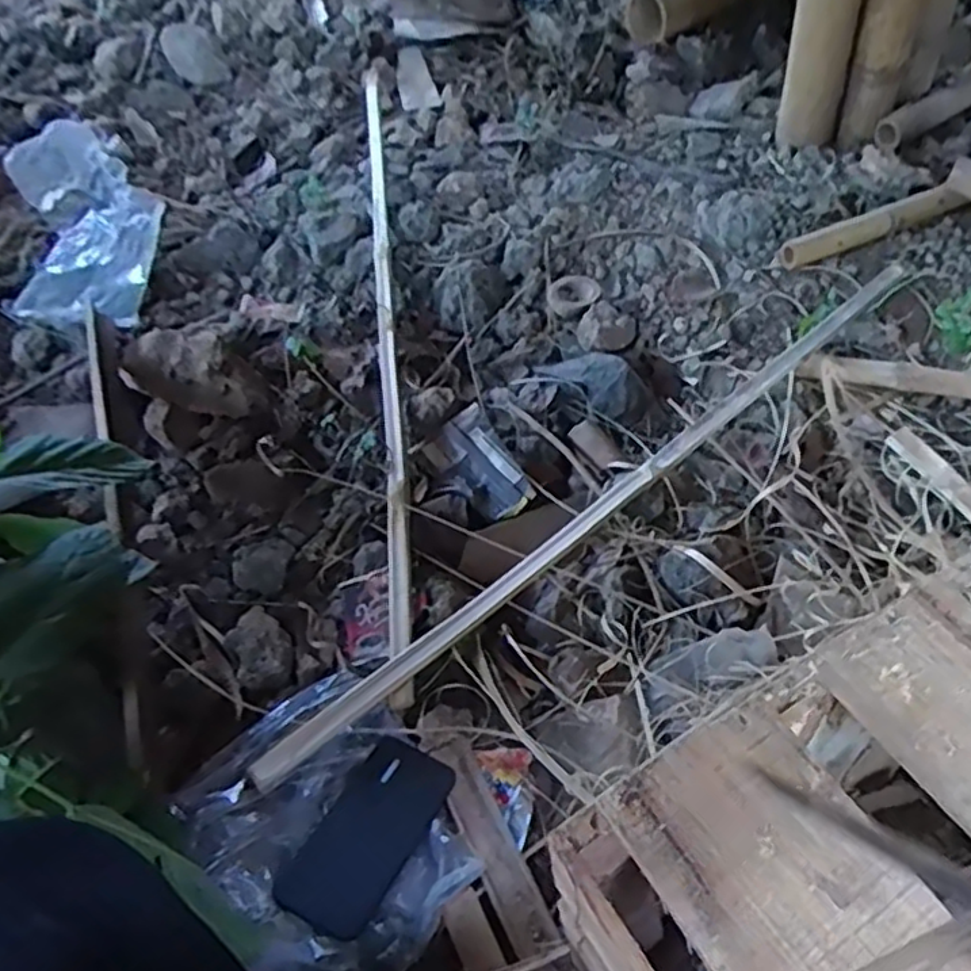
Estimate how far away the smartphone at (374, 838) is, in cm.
64.7
